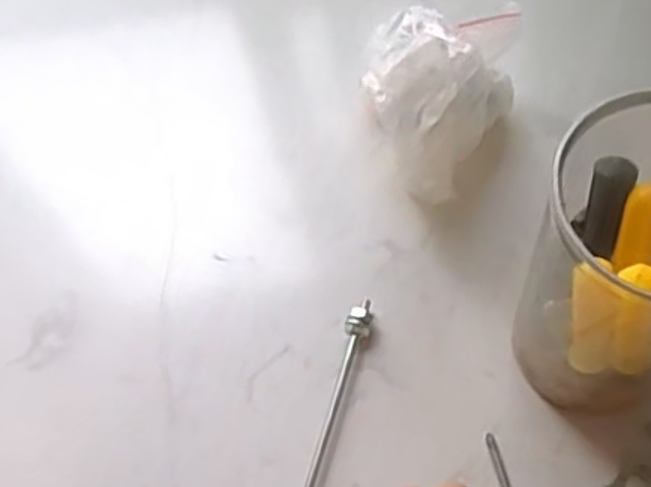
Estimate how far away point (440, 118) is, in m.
0.42
